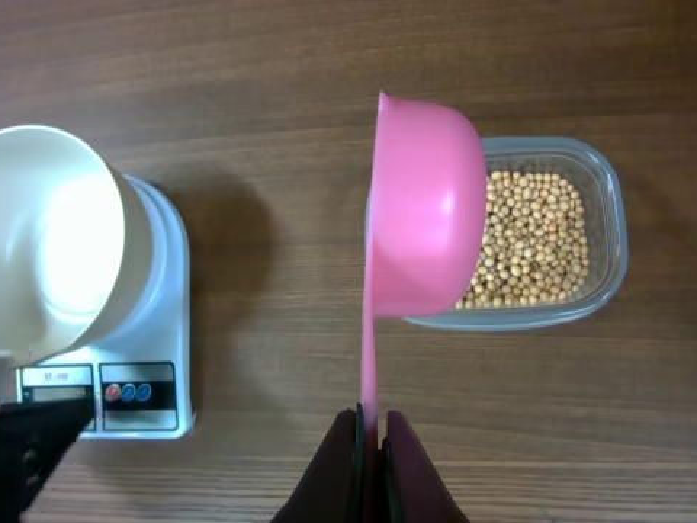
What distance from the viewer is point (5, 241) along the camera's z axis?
0.386m

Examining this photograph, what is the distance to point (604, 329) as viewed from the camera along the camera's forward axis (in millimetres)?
338

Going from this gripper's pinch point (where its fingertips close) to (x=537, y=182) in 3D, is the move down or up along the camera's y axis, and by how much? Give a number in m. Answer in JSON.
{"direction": "up", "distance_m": 0.090}

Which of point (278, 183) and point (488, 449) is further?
point (278, 183)

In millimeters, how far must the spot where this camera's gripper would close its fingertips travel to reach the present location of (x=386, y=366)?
278

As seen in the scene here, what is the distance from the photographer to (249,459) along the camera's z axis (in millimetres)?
379

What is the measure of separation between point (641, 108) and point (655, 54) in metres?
0.046

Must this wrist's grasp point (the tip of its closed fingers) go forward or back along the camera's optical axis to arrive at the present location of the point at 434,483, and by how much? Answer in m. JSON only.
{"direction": "back", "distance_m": 0.031}

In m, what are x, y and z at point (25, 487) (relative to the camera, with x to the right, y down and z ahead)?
(-0.209, 0.146, 0.314)

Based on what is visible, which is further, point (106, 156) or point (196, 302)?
point (106, 156)

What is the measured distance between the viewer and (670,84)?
35.1 cm

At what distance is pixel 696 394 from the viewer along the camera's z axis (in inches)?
12.57

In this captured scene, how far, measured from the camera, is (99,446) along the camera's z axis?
0.407 meters

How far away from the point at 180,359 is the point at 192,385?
0.100ft

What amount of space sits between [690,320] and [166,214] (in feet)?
1.354

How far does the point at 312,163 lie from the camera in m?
0.402

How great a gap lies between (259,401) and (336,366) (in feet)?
0.228

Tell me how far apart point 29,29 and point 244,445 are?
0.458 m

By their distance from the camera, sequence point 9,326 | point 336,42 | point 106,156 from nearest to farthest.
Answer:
point 9,326
point 336,42
point 106,156

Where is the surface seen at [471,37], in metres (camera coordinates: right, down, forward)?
(0.103, -0.189, 0.389)

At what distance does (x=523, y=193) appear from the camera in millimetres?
322

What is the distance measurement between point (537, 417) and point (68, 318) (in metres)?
0.371

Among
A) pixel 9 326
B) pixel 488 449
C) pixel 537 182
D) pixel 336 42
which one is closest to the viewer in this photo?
pixel 537 182

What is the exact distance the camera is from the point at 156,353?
384 millimetres

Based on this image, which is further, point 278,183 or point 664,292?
point 278,183

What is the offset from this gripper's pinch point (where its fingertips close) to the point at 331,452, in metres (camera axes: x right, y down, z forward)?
(-0.007, -0.005, -0.021)

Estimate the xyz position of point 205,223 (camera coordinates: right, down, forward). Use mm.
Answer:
(-123, -33, 414)
